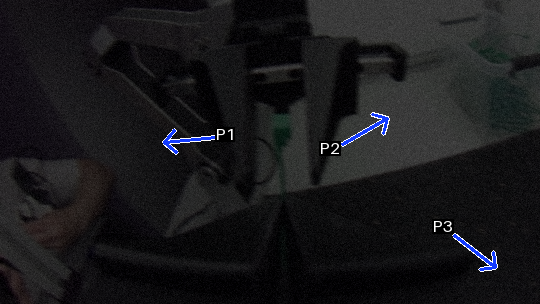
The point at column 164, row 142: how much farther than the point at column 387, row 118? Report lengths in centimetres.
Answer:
112.5
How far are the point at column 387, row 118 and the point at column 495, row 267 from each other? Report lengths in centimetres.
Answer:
39.7
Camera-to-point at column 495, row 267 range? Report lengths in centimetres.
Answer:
22.4
